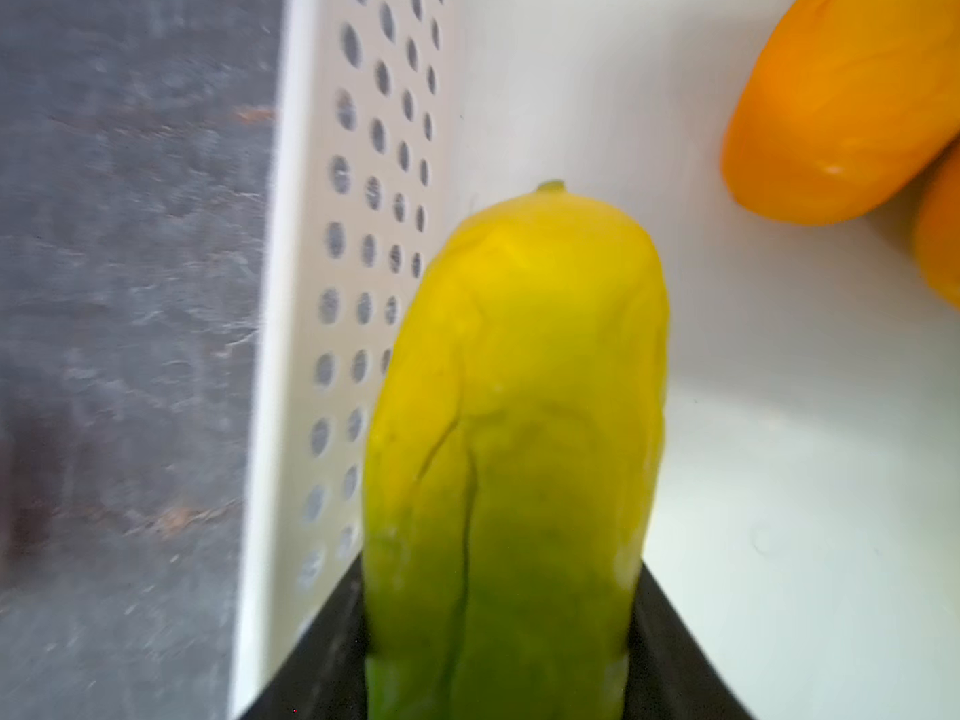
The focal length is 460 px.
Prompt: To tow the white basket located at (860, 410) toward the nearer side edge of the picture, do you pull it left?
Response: no

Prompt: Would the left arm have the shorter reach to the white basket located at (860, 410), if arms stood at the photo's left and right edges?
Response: no

